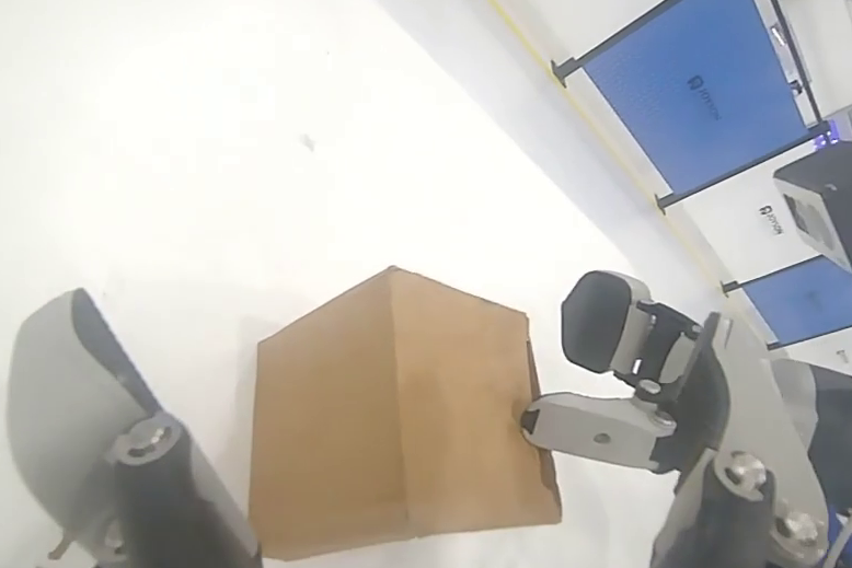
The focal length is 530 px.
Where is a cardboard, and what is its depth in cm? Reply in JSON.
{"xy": [392, 397], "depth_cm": 15.5}
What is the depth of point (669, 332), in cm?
26.5
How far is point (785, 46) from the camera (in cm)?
297.9
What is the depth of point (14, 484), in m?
0.135
